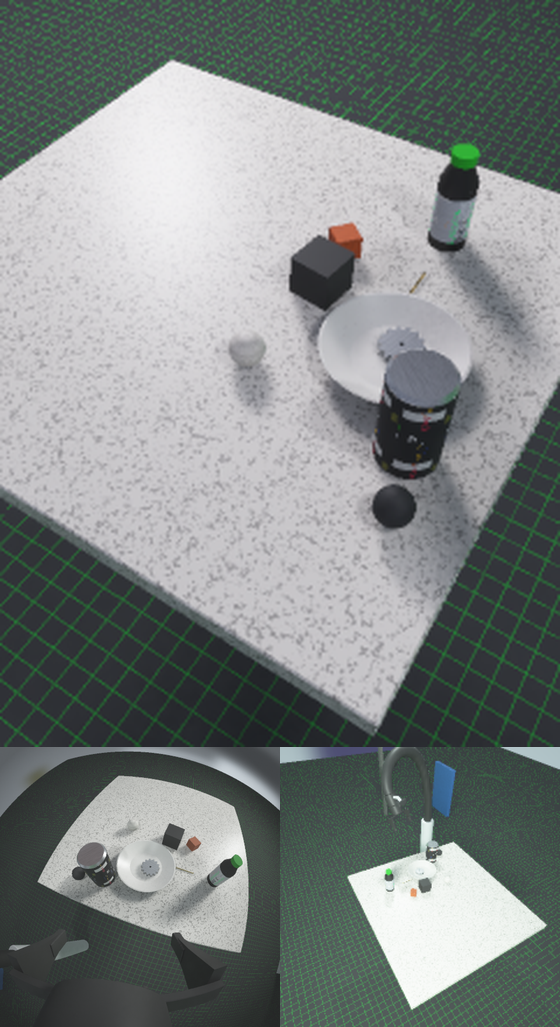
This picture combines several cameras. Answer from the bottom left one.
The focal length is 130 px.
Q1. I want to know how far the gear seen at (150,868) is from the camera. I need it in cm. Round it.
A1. 35 centimeters.

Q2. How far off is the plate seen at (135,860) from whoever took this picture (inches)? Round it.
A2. 15 inches.

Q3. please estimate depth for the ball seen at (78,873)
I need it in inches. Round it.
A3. 13 inches.

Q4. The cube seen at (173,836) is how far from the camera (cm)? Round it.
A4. 34 centimeters.

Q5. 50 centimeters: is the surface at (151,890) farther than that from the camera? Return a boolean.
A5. False

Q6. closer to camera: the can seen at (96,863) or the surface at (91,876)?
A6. The can seen at (96,863).

